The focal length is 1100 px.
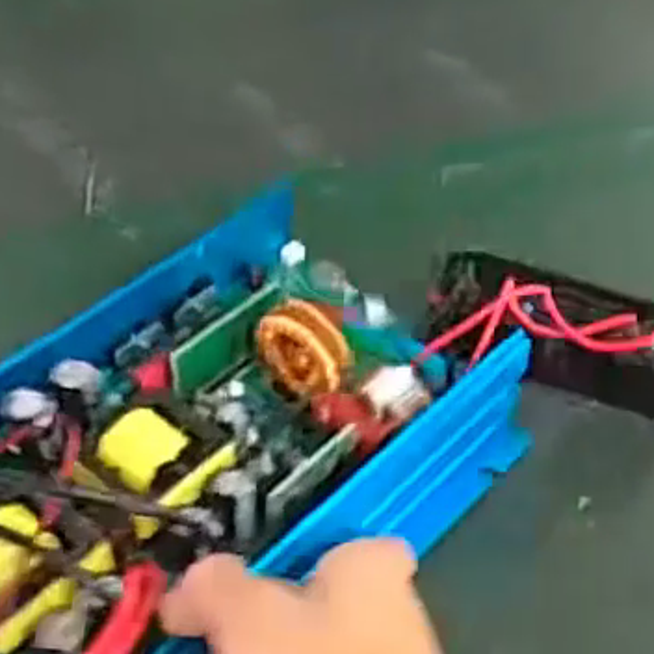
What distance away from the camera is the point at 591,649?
0.41 metres

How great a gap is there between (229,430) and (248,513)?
0.112 ft

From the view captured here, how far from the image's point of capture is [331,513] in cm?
39.0

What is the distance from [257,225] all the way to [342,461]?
0.451 feet

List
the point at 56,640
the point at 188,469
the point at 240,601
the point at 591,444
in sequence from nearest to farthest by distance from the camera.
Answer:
the point at 240,601
the point at 56,640
the point at 188,469
the point at 591,444

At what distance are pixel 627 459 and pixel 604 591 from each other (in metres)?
0.06

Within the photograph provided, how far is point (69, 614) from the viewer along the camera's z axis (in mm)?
368

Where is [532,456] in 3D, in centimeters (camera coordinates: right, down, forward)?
(8.9, 5.6, 47.4)

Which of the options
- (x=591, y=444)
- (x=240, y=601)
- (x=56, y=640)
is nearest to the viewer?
(x=240, y=601)

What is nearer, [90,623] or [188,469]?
[90,623]

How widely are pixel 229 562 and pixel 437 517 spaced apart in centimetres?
13.1

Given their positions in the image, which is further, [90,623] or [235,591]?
[90,623]

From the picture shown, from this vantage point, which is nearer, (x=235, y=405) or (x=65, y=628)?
(x=65, y=628)

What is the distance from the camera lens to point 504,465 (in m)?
0.47

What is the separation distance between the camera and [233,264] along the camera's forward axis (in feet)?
1.64

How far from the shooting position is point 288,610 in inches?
12.03

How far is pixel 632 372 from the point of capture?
47.2 cm

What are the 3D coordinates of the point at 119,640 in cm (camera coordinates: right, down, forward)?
(-6.5, 9.9, 35.6)

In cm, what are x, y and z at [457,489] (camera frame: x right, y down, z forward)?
(5.4, 6.7, 45.5)

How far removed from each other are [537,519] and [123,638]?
182mm

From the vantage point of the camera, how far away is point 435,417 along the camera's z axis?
0.43 meters

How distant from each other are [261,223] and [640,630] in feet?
0.79

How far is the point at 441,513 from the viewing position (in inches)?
17.67
